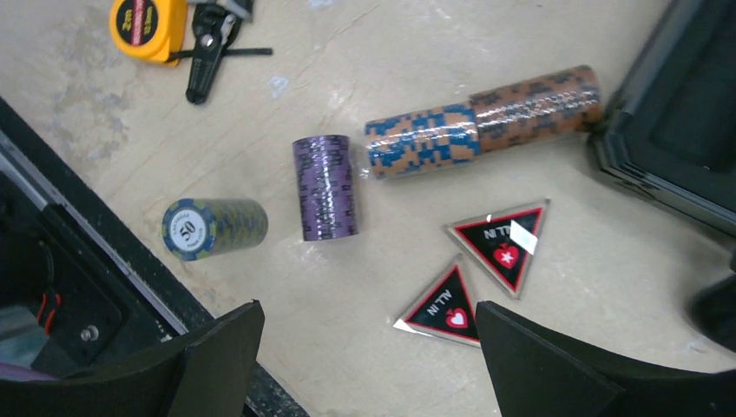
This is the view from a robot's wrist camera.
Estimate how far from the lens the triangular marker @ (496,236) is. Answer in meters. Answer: 0.252 metres.
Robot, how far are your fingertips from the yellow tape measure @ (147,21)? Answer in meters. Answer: 0.293 metres.
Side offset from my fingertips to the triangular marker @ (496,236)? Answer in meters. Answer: 0.085 metres to the right.
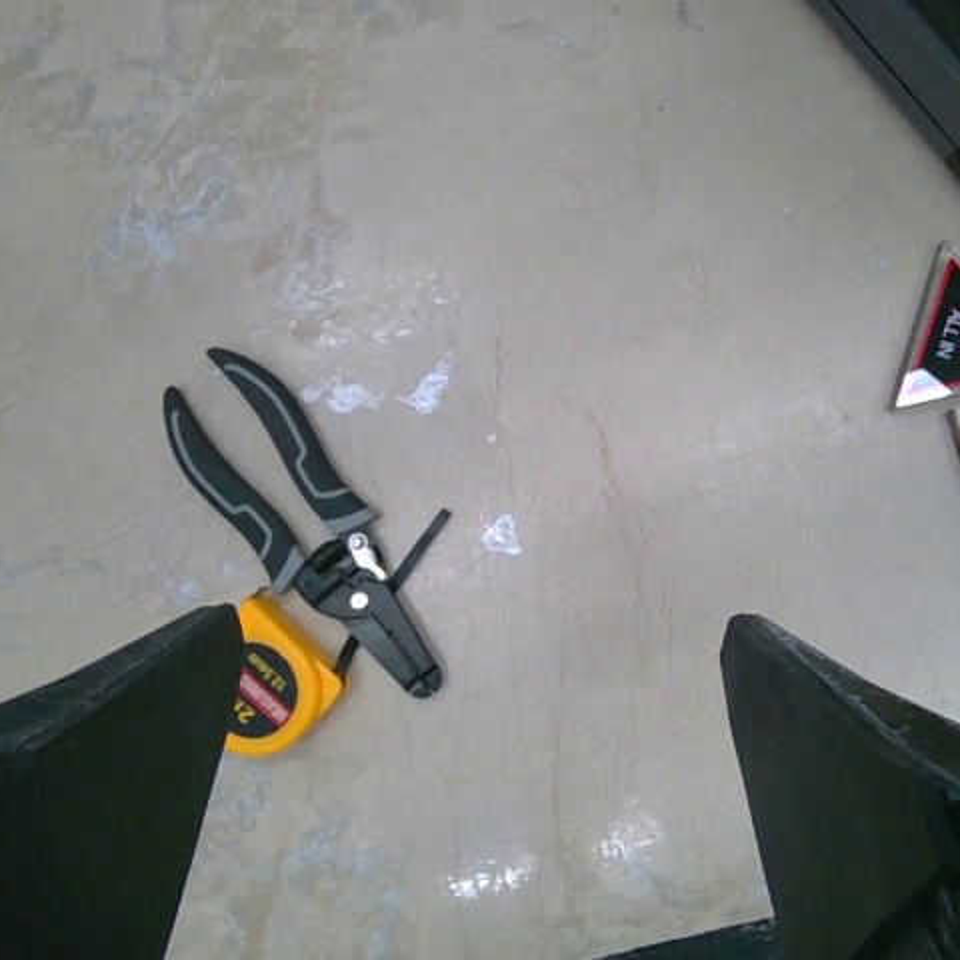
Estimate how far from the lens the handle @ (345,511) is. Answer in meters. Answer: 0.368 metres.
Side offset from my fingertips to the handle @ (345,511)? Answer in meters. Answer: 0.069 metres to the left.
